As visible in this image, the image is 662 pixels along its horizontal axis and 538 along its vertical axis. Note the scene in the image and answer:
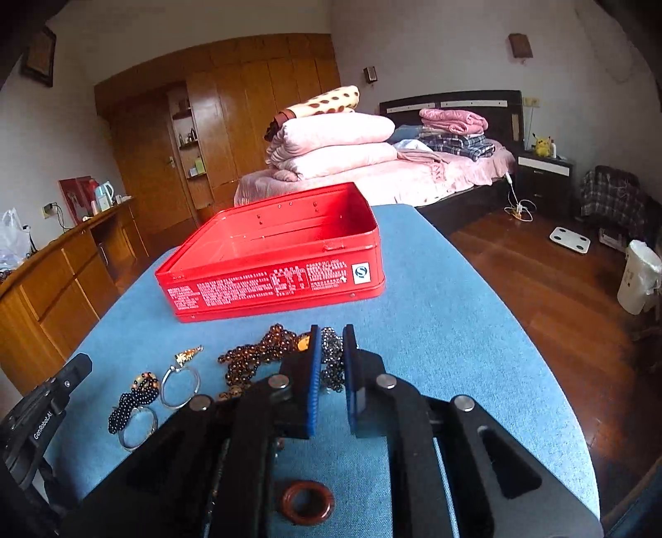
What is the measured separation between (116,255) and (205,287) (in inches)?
77.33

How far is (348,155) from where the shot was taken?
3.958 feet

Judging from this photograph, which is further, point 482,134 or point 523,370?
point 482,134

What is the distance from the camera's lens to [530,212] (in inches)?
59.24

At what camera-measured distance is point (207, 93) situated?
245.7 centimetres

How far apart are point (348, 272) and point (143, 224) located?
8.691 ft

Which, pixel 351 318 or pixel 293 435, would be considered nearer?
pixel 293 435

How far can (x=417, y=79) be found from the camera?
2.18 meters

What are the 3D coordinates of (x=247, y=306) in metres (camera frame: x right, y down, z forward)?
(-0.086, 0.036, 0.249)

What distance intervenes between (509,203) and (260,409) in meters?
2.28

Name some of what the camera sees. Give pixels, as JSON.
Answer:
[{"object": "black bead bracelet", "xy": [132, 404]}, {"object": "silver-grey chain", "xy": [332, 360]}, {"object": "brown ring", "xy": [307, 502]}]

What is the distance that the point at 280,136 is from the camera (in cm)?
111.0

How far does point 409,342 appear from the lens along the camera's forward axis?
7.45 inches

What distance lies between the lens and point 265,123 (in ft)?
9.98

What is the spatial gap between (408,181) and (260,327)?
44.11 inches

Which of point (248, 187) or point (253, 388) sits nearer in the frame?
point (253, 388)

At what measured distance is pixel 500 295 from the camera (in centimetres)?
92.6

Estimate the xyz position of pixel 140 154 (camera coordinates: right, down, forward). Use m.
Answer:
(-2.828, -1.733, 2.671)
